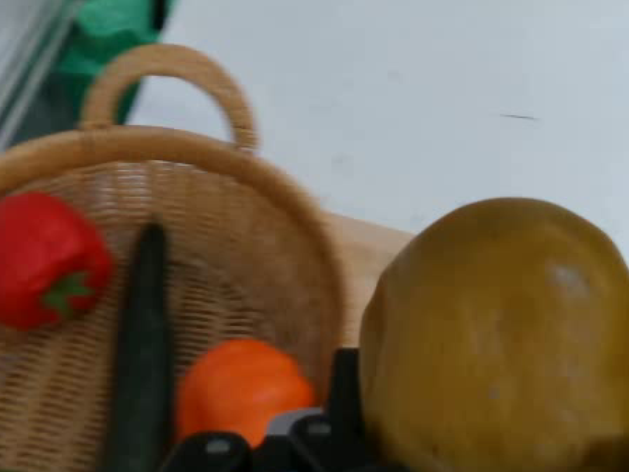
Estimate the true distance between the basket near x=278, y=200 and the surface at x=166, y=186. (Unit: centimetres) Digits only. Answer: 7.7
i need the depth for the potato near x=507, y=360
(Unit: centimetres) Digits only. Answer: 13.6
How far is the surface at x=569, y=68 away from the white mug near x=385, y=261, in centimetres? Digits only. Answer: no white mug in view
